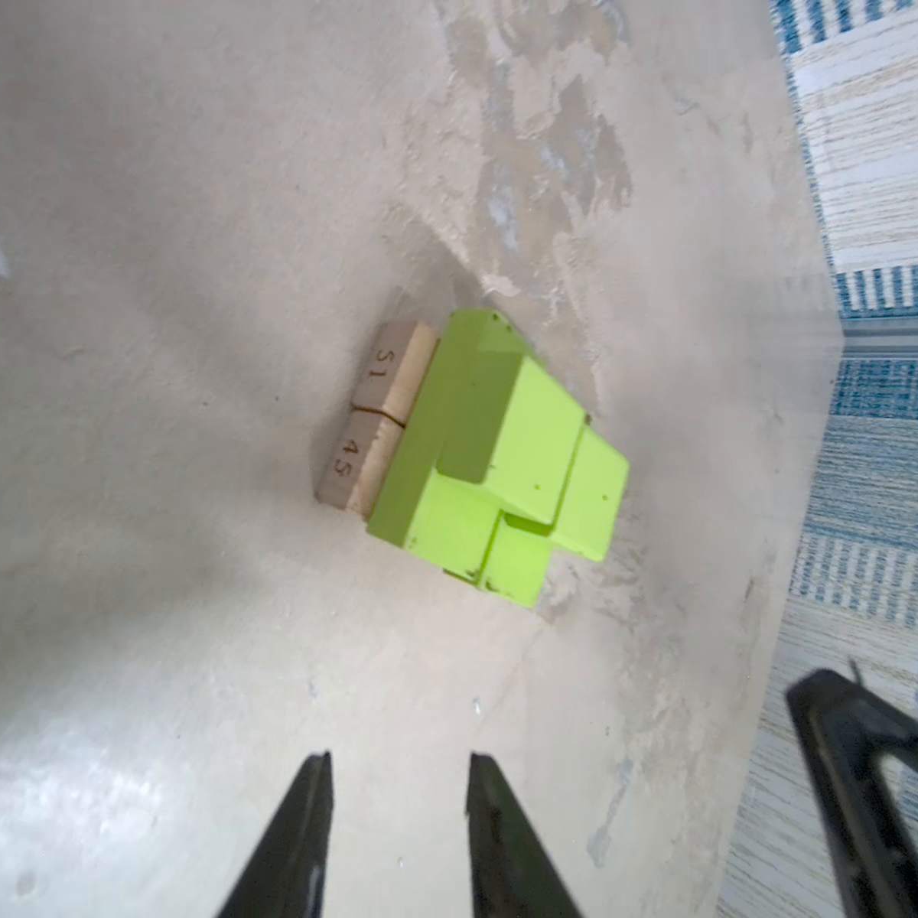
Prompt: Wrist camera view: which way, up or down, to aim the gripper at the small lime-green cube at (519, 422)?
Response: up

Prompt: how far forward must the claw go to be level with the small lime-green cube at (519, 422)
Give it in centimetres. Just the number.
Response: 4.3

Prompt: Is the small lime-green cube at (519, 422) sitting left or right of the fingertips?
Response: right

